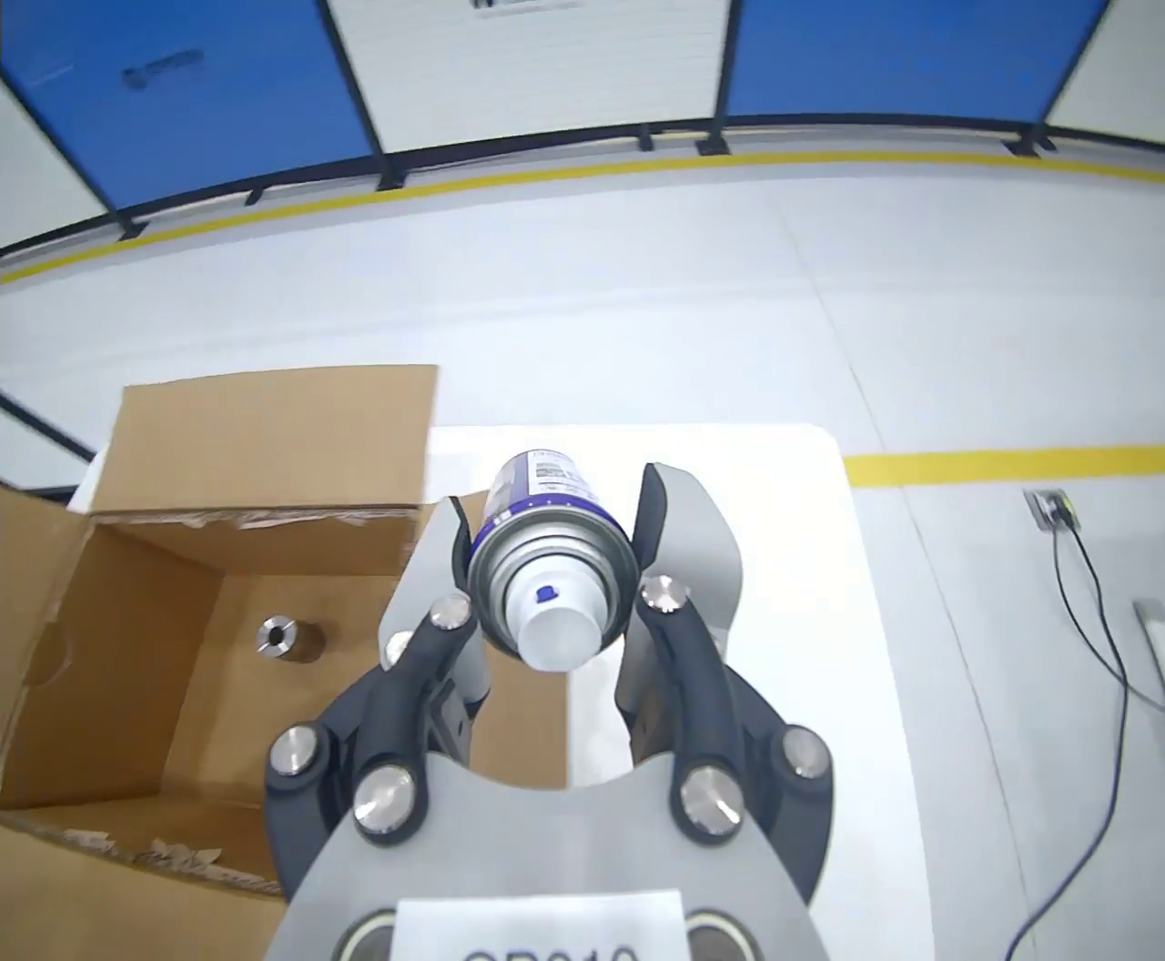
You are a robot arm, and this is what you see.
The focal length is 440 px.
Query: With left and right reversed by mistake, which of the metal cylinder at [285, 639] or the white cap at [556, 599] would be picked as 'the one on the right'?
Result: The metal cylinder
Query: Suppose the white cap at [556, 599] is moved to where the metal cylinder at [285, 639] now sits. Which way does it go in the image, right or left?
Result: Left
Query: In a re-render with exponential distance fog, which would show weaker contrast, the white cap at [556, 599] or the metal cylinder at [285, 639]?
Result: The metal cylinder
